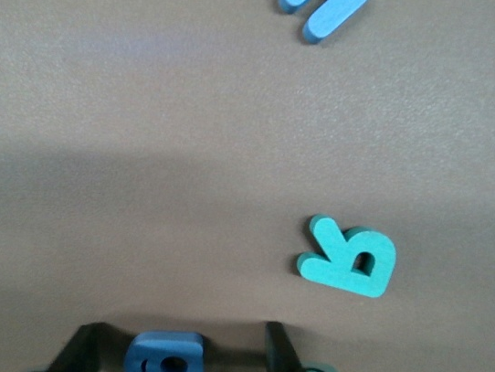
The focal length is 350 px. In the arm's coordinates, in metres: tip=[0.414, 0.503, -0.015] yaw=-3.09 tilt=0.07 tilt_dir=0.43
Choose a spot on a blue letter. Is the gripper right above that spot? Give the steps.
Blue letter: pixel (165, 360)
Going straight down, the gripper lands at: (181, 334)
Offset right in the picture ≈ -0.005 m
Offset up in the picture ≈ -0.005 m
Picture right, in the arm's axes = (cos(yaw), sin(yaw)) = (cos(-3.09), sin(-3.09)) = (-0.999, -0.052)
Picture up, in the arm's axes = (-sin(yaw), cos(yaw)) = (0.052, -0.999)
Move = offset right · picture right + offset up · picture up = -0.005 · (-0.999, -0.052) + (-0.005) · (0.052, -0.999) = (0.005, 0.005) m
Target = tip + move = (0.414, 0.503) + (0.005, 0.005) = (0.419, 0.508) m
Length of the move = √(0.005² + 0.005²) = 0.007 m
Lined up (within 0.02 m)? 0.007 < 0.02, so yes
